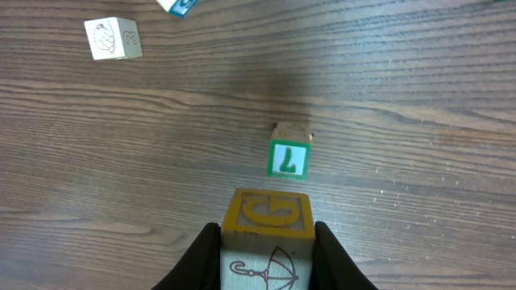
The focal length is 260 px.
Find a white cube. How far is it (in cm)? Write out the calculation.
Position in the image: (114, 36)
Edge pixels: (110, 18), (116, 58)
Apparent size = √((116 − 110)² + (58 − 18)²) = 40 px
Actual size ≈ 3.1 cm
Distance from the camera = focal length × actual size / apparent size = 260 × 3.1 / 40 = 20.1 cm
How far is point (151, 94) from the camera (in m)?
0.253
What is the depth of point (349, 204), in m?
0.259
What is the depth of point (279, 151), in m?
0.187
